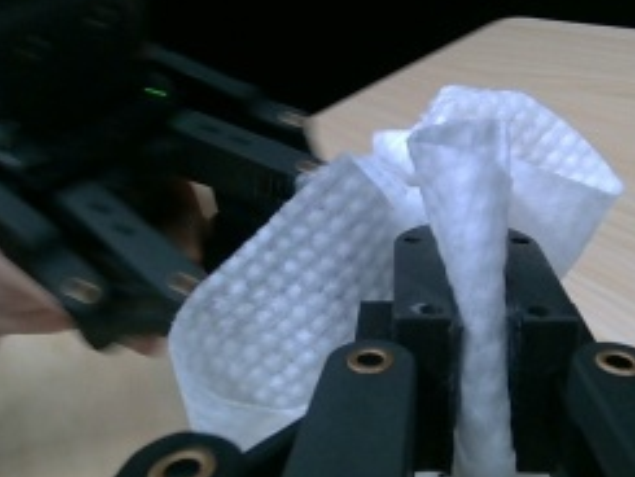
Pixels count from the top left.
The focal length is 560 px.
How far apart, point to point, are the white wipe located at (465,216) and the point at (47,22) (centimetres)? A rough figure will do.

11 cm

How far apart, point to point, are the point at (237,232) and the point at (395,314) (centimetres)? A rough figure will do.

13 cm

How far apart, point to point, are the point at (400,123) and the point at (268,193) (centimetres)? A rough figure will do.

33 cm

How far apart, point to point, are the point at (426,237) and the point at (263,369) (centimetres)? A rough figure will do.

4 cm

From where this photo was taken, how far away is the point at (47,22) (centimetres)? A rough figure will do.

14 cm

